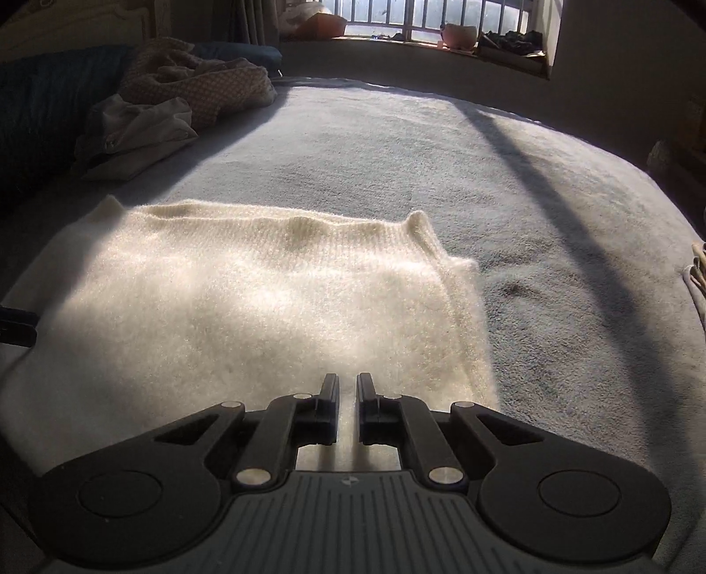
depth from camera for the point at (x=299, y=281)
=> 9.0 inches
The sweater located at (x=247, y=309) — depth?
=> 8.1 inches
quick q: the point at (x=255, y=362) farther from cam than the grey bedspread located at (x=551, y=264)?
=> nope
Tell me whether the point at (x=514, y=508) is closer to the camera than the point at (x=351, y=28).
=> yep
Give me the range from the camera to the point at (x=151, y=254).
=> 9.9 inches
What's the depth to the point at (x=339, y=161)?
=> 16.5 inches
